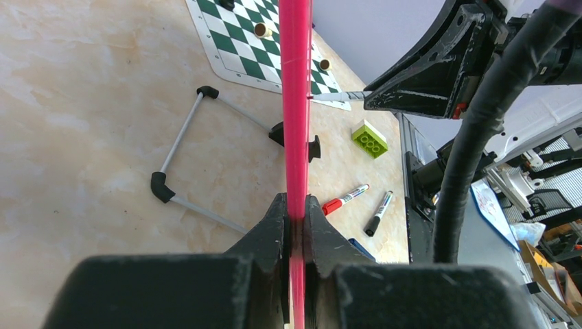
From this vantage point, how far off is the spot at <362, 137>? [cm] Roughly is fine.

54 centimetres

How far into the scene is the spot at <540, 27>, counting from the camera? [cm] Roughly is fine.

7 centimetres

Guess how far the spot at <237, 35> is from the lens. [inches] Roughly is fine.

18 inches

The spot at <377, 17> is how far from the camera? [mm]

748 millimetres

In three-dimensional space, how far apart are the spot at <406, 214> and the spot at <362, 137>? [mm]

160 millimetres

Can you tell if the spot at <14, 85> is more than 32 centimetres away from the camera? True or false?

False

